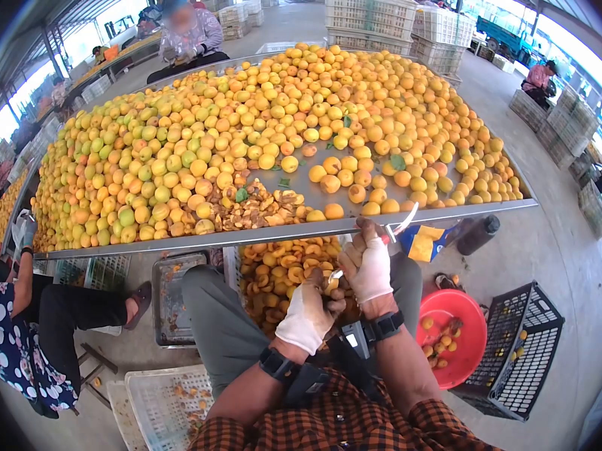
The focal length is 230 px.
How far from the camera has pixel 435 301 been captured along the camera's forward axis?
764 millimetres

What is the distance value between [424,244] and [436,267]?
0.149 meters

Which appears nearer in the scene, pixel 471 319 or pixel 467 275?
pixel 471 319

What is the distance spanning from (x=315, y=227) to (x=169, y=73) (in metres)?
1.763

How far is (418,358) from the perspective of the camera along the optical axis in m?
0.262

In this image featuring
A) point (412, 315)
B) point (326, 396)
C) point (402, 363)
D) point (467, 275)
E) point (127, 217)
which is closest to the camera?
point (402, 363)

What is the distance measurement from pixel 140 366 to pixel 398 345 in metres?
1.050

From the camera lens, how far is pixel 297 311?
0.309 m

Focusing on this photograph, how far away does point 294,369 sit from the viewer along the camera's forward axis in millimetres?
272

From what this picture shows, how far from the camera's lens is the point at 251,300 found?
0.647 m

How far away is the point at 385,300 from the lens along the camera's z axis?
320mm

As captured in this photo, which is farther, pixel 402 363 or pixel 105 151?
pixel 105 151

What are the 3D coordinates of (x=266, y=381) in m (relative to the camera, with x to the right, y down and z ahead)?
(-0.049, 0.213, 0.260)

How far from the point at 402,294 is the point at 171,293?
0.892 m

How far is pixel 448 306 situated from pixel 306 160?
77.7 centimetres

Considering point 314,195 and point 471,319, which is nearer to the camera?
point 314,195

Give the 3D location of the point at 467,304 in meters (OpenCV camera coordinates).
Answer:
(0.658, 0.315, 0.699)

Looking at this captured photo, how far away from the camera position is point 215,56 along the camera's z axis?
116.4 cm

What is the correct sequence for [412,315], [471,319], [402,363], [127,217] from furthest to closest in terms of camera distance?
[471,319]
[127,217]
[412,315]
[402,363]

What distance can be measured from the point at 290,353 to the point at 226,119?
0.643 meters

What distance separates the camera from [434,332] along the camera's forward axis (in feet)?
2.447

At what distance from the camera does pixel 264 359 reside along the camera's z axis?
0.280 m

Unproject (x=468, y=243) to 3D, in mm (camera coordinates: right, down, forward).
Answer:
(750, 81, 833)
